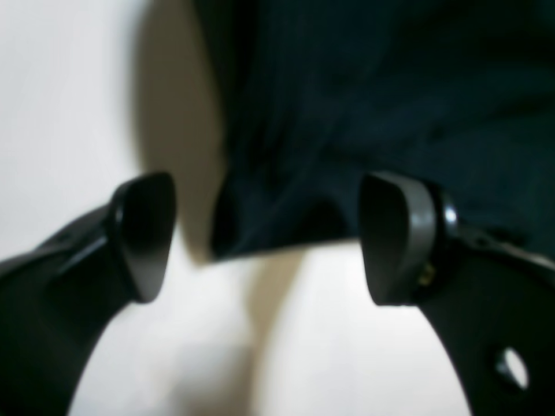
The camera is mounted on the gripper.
At which pixel can you see the table, and how far away, in mm? Return JSON.
Answer:
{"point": [11, 116], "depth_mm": 99}
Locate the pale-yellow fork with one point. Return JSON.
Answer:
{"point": null}
